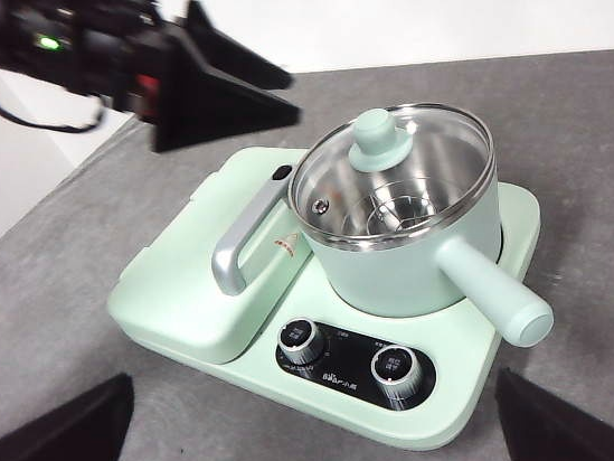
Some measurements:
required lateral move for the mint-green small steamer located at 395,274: Right
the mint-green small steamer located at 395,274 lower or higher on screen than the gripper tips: Higher
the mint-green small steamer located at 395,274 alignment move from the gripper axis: 2.3 inches to the right, 2.5 inches down
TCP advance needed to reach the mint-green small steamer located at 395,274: 9.0 inches
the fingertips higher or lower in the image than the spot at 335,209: Lower
